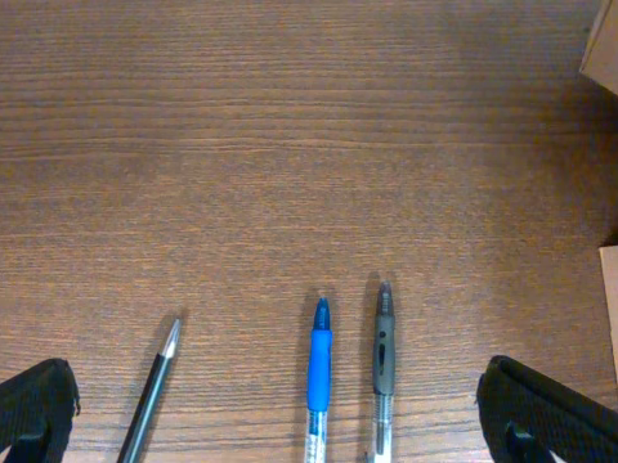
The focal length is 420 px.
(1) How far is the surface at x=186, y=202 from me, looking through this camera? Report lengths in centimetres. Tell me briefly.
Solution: Its depth is about 23.3 centimeters.
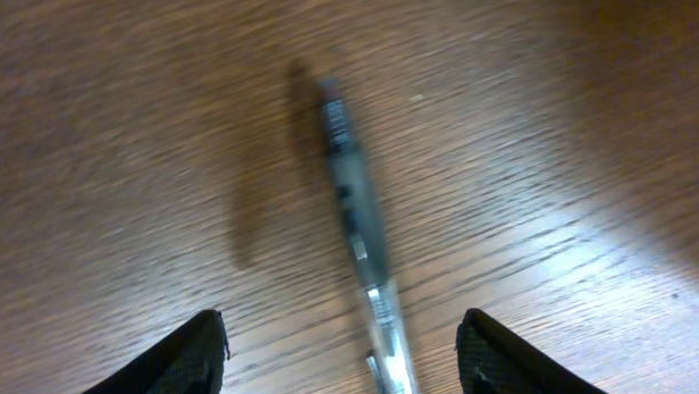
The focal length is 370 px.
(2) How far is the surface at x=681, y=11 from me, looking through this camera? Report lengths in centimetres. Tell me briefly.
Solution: Its depth is about 9.7 centimeters.
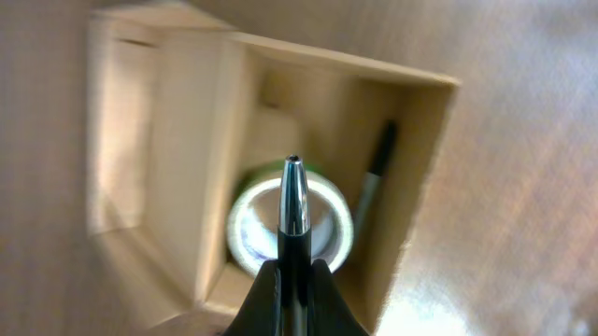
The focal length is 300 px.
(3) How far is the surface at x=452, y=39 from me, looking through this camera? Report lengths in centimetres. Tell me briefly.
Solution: Its depth is about 25.4 centimeters.
